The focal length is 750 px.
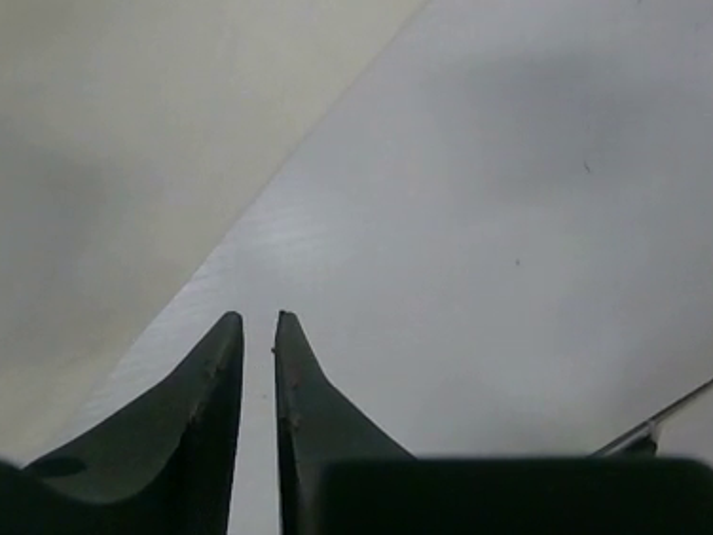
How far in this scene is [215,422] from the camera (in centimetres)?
10.6

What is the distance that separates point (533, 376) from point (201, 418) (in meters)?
0.421

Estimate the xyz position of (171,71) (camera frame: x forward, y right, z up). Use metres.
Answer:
(0.234, -0.060, 0.063)

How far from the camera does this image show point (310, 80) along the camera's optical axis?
0.904 feet

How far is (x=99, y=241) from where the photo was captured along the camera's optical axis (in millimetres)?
238

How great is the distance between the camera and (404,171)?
1.084 ft

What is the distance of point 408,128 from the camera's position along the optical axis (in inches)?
12.69

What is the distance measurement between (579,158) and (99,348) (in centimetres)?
29.5

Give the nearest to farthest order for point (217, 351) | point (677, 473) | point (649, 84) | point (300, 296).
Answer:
point (677, 473) < point (217, 351) < point (300, 296) < point (649, 84)

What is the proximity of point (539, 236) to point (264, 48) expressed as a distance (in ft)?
0.750

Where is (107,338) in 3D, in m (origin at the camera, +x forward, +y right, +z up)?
(0.253, -0.087, -0.025)

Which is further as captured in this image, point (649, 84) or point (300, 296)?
point (649, 84)

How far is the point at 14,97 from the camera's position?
20.2cm

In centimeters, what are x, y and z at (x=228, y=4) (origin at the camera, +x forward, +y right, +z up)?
(24.0, -4.2, 8.7)

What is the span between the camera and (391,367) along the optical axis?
0.376m

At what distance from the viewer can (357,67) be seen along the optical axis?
0.952 ft

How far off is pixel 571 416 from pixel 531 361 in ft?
0.320

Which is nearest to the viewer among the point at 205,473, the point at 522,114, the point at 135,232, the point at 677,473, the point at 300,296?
the point at 677,473

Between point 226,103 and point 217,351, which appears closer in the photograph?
point 217,351

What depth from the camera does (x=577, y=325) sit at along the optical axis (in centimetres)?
50.8

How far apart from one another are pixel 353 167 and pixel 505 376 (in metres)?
0.209

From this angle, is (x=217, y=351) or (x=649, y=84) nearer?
(x=217, y=351)
